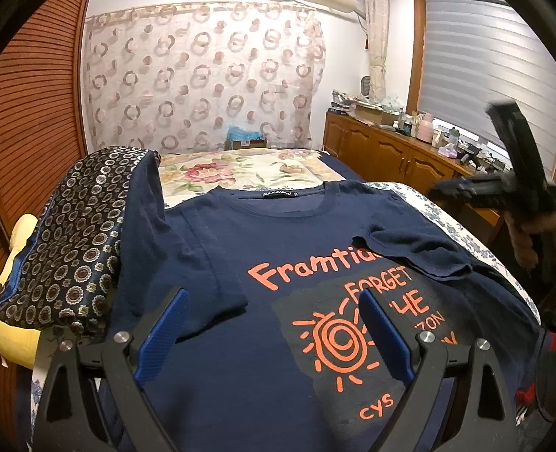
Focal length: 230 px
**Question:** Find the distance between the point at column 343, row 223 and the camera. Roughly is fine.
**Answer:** 32 cm

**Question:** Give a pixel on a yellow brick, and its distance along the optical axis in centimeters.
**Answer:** No yellow brick visible

